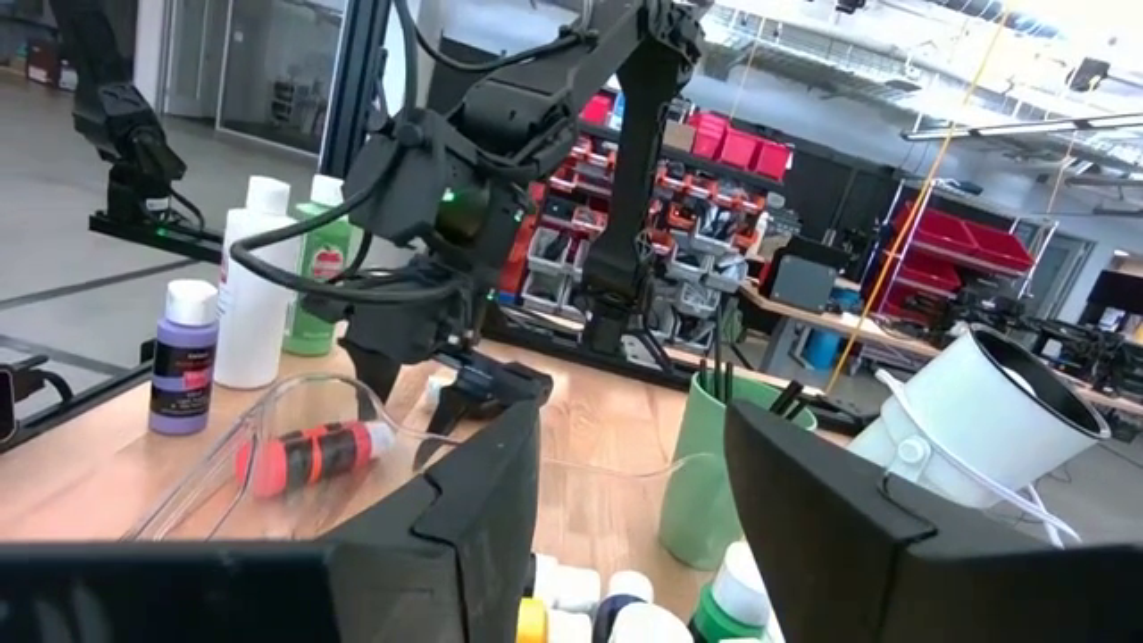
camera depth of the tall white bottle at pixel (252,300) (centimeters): 43.2
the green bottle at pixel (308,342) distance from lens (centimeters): 52.6
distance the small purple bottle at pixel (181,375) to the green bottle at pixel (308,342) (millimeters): 162
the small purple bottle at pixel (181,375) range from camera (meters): 0.365
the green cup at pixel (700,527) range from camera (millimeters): 386
